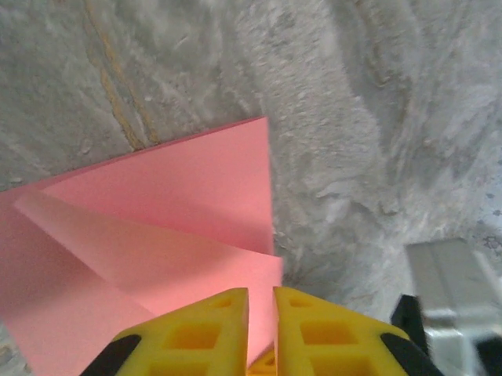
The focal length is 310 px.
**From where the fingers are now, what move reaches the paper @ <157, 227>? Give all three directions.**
left: 3.4 centimeters, up: 1.5 centimeters and forward: 1.8 centimeters

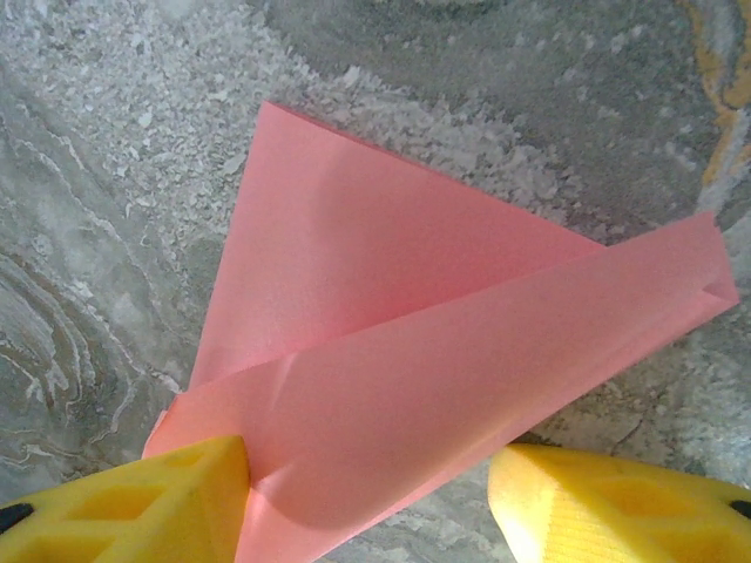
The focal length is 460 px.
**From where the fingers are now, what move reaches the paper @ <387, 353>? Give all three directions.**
right: 0.1 centimeters, up: 2.5 centimeters and back: 0.1 centimeters

